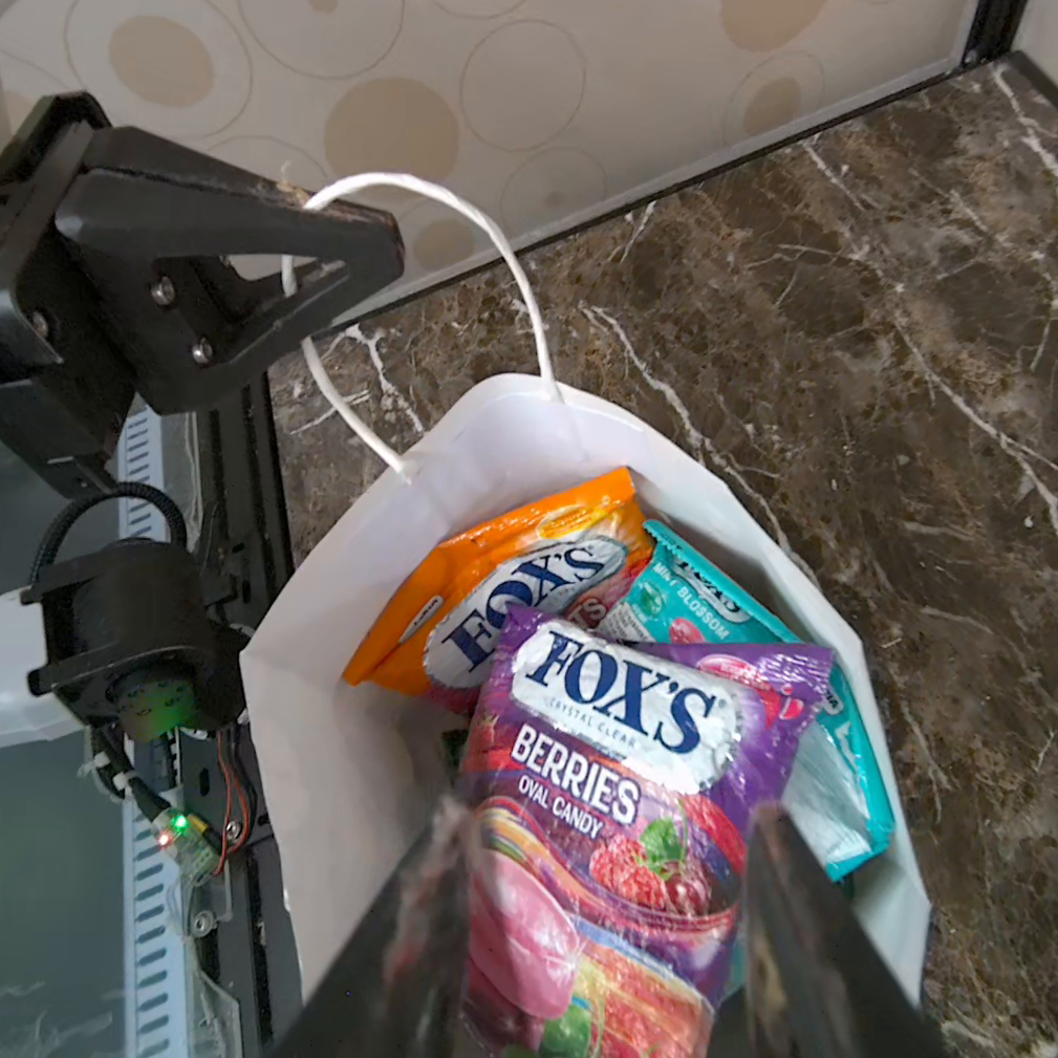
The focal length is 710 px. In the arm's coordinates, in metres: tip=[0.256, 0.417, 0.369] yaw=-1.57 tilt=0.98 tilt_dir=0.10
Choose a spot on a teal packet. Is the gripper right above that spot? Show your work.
Teal packet: at (697, 602)
Going straight down, the gripper lands at: (665, 856)
Gap right in the picture ≈ 0.014 m
Gap up in the picture ≈ 0.078 m
Picture right, in the arm's axes = (cos(yaw), sin(yaw)) = (cos(-1.57), sin(-1.57)) = (0.001, -1.000)
Picture up, in the arm's axes = (-sin(yaw), cos(yaw)) = (1.000, 0.001)
Move = gap right · picture right + gap up · picture up = 0.014 · (0.001, -1.000) + 0.078 · (1.000, 0.001) = (0.078, -0.014) m
New position = tip + move = (0.256, 0.417) + (0.078, -0.014) = (0.334, 0.403) m
Distance to move = √(0.078² + (-0.014)²) = 0.079 m
Lined up (within 0.02 m)? 0.079 ≥ 0.02, so no
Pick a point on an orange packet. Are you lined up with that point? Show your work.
Orange packet: at (472, 576)
Going straight down, the gripper lands at: (665, 856)
Gap right in the picture ≈ -0.075 m
Gap up in the picture ≈ 0.092 m
Picture right, in the arm's axes = (cos(yaw), sin(yaw)) = (cos(-1.57), sin(-1.57)) = (0.001, -1.000)
Picture up, in the arm's axes = (-sin(yaw), cos(yaw)) = (1.000, 0.001)
Move = gap right · picture right + gap up · picture up = -0.075 · (0.001, -1.000) + 0.092 · (1.000, 0.001) = (0.092, 0.075) m
New position = tip + move = (0.256, 0.417) + (0.092, 0.075) = (0.348, 0.492) m
Distance to move = √(0.092² + 0.075²) = 0.119 m
Lined up (within 0.02 m)? 0.119 ≥ 0.02, so no
